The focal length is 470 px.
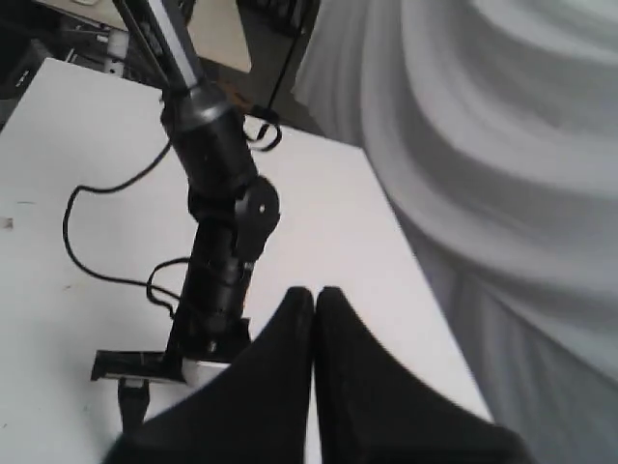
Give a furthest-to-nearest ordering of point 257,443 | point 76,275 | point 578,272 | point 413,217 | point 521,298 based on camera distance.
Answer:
point 413,217 > point 521,298 > point 578,272 > point 76,275 > point 257,443

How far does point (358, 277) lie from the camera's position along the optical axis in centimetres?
79.9

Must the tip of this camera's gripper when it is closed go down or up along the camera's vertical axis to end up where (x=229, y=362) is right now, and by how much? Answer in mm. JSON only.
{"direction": "down", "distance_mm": 77}

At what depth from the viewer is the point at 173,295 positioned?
568 millimetres

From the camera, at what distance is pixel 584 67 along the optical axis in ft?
3.292

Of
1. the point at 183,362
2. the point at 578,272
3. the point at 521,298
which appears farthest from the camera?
the point at 521,298

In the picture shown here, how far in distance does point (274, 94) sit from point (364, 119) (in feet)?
5.117

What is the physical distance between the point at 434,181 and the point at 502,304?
0.348m

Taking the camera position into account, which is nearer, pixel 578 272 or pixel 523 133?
pixel 578 272

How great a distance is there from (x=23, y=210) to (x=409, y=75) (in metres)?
0.990

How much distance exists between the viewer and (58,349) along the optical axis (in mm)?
485

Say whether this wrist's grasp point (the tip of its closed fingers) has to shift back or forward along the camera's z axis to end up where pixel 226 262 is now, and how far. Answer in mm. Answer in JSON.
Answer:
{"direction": "forward", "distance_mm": 284}

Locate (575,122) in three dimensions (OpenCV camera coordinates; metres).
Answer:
(0.574, -0.194, 1.035)

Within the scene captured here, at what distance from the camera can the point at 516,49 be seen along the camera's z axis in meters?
1.097

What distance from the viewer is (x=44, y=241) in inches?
22.79

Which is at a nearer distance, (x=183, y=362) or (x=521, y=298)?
(x=183, y=362)

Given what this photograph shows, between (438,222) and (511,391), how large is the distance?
0.416 meters

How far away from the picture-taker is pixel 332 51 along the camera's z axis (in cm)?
157.0

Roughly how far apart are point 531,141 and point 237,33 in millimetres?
1022

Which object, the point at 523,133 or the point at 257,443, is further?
the point at 523,133

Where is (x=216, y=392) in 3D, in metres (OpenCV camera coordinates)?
(-0.013, 0.026, 0.070)

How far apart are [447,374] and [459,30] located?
0.869 m

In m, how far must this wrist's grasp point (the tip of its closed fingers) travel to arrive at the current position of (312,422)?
0.479

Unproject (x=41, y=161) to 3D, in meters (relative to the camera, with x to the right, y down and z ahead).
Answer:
(-0.380, -0.072, 0.683)

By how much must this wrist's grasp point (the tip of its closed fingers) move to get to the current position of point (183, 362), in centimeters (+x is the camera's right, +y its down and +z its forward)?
(-9.4, 7.8, 23.5)

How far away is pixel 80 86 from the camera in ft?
2.897

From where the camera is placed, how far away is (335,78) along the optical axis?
1565 millimetres
